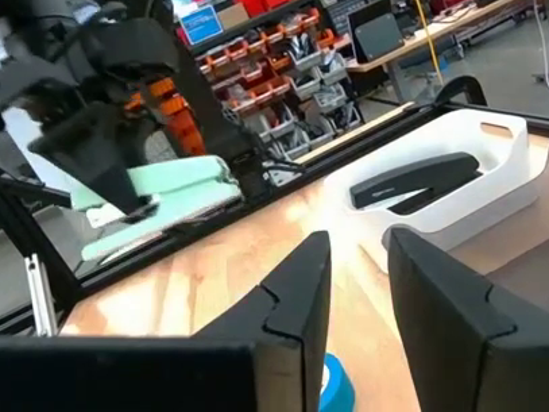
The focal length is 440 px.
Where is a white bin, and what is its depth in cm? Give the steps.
Location: (452, 134)
Edge pixels: (341, 236), (527, 139)
Apparent size = sqrt((527 - 341)^2 + (236 - 139)^2) = 210 px
Actual size ≈ 24.5 cm
Depth = focal length * actual size / apparent size = 440 * 24.5 / 210 = 51.3 cm
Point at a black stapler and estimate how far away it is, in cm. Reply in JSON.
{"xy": [435, 176], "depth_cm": 49.6}
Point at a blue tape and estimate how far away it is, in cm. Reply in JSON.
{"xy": [337, 392], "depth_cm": 29.9}
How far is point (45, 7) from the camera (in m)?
0.317
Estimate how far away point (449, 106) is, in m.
0.789
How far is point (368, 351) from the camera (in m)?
0.350
